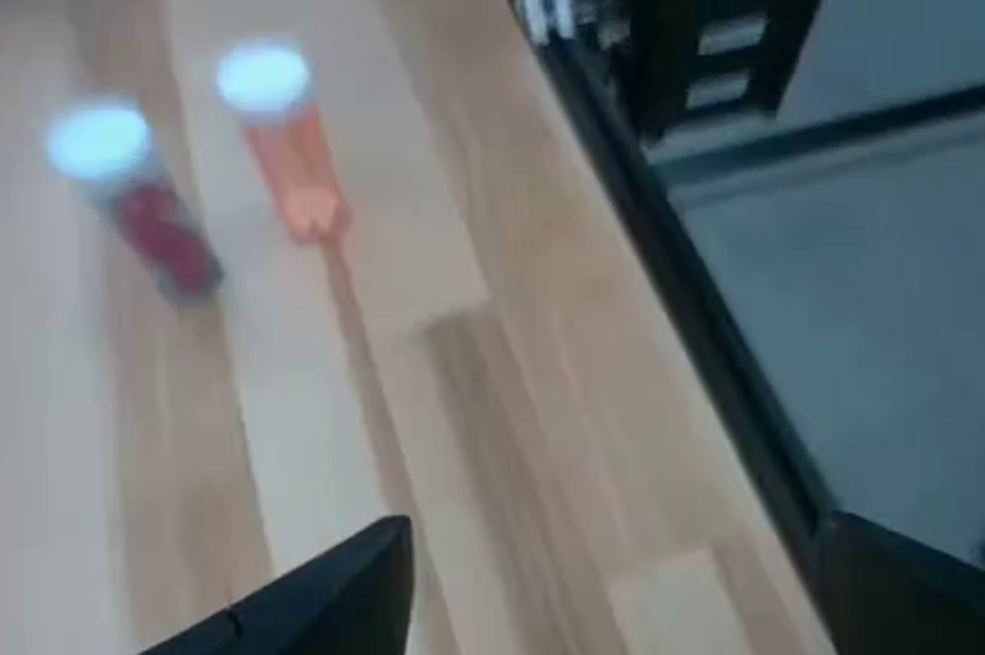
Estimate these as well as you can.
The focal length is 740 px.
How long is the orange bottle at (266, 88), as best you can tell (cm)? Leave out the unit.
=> 6
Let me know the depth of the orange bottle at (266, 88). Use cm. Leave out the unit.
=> 21
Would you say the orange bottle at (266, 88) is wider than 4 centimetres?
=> no
